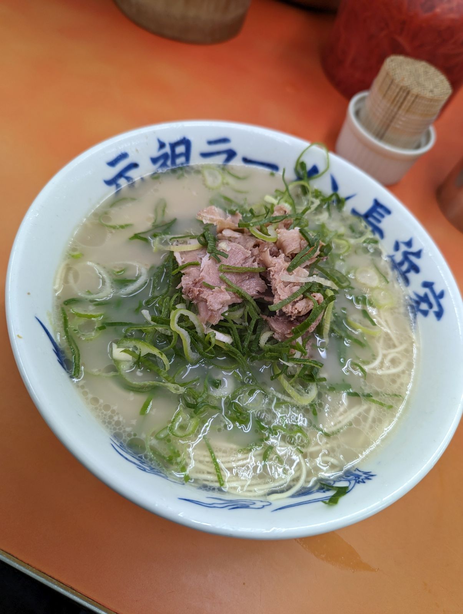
farther target (the chopped green onion at pixel (71,345), the white plastic cup at pixel (375,149)) = the white plastic cup
range to the pork slice pile at pixel (248,281) = 217 mm
depth at the point at (43,18) = 356 mm
camera range to the point at (273,395) = 214 mm
camera-to-point at (110,161) distance = 237 mm
